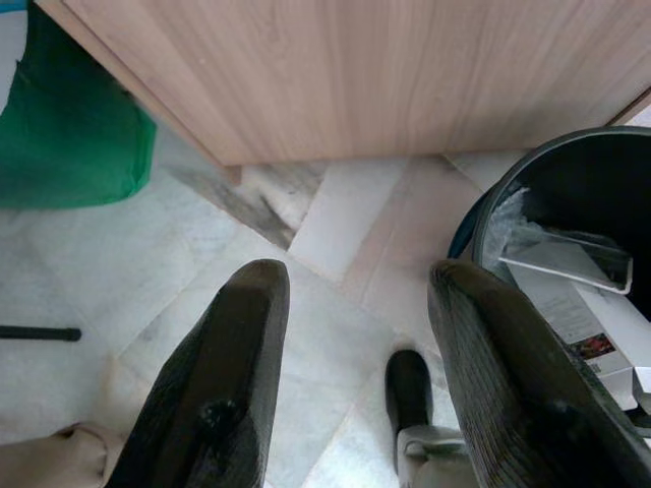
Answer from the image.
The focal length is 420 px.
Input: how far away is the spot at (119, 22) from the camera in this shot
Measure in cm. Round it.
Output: The camera is 36 cm from the spot at (119, 22).
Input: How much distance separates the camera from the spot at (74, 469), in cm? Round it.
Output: Roughly 46 cm from the viewpoint.
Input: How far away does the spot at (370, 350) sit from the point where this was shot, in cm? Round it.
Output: It's roughly 67 cm from the lens.
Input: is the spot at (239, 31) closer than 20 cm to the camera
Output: No.
